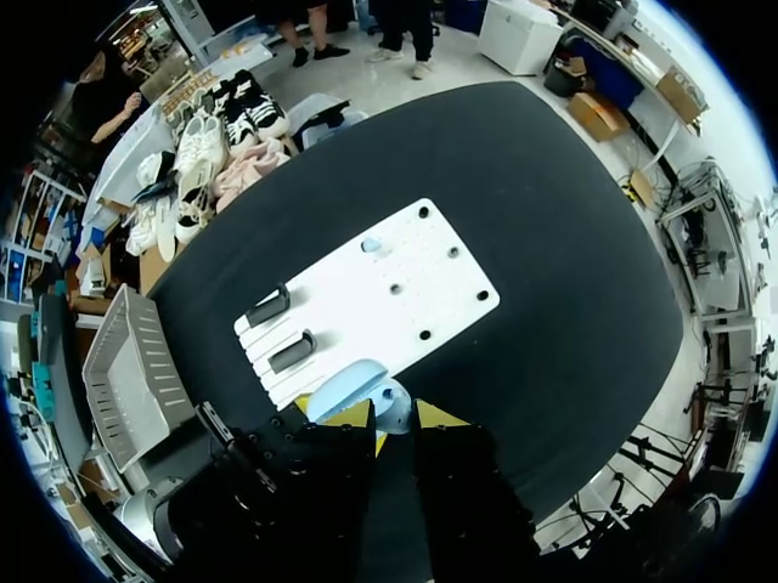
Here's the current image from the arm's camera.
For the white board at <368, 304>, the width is 16 cm.
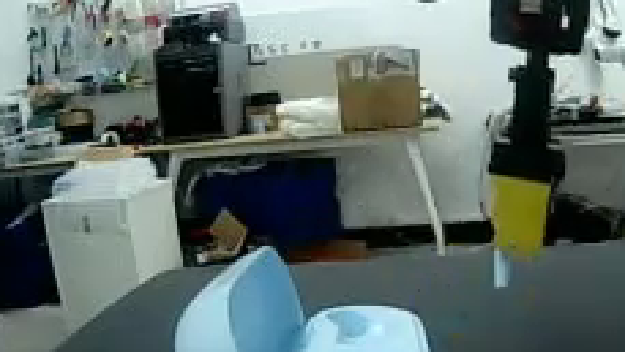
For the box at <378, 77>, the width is 33 cm.
